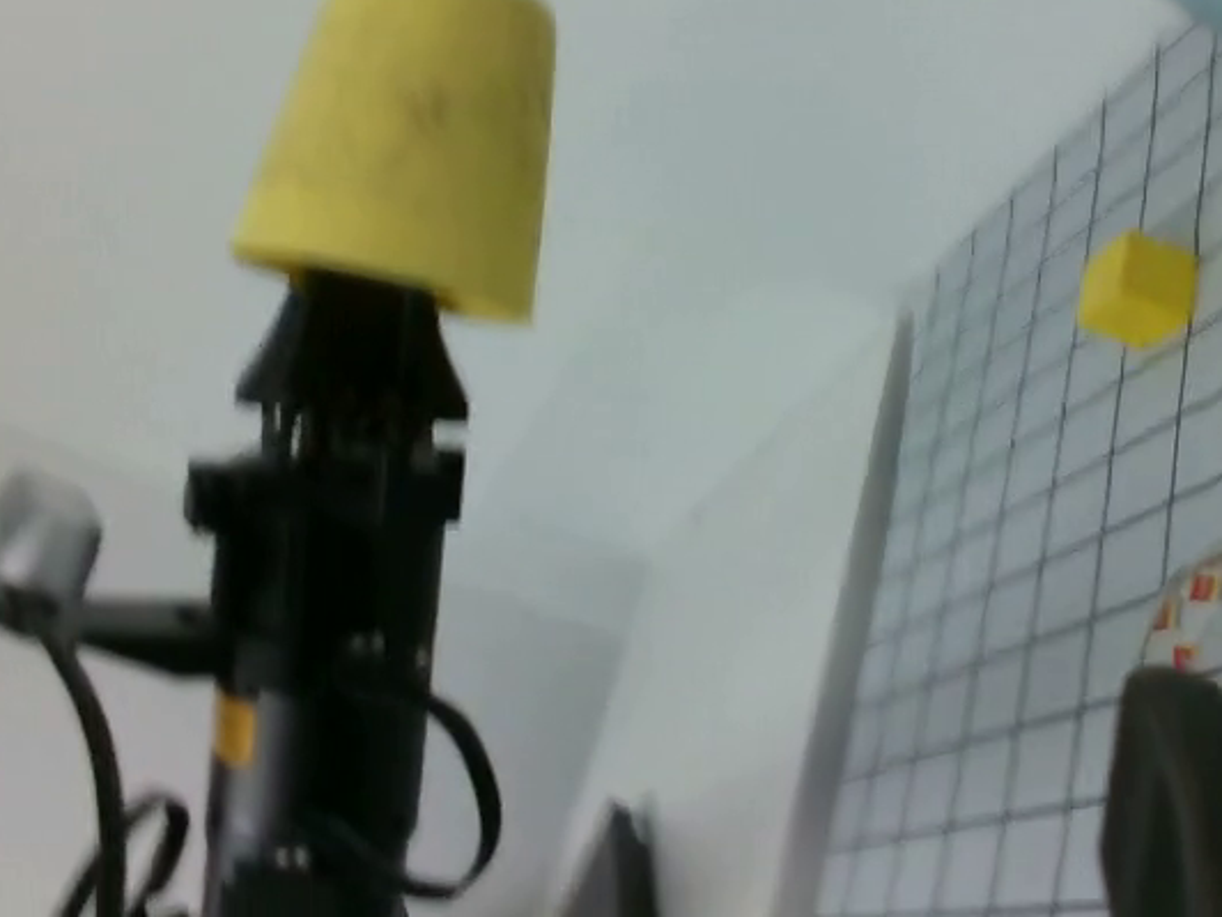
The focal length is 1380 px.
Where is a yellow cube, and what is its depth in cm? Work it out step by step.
Location: (1138, 290)
Edges: (1085, 272), (1191, 309)
Size in pixels = √((1191 - 1085)² + (309 - 272)²) = 112 px
Actual size ≈ 5.0 cm
Depth = focal length · actual size / size in pixels = 1380 · 5.0 / 112 = 61.6 cm
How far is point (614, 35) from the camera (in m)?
0.876
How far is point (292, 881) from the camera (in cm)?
39.2
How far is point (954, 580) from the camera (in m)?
0.738
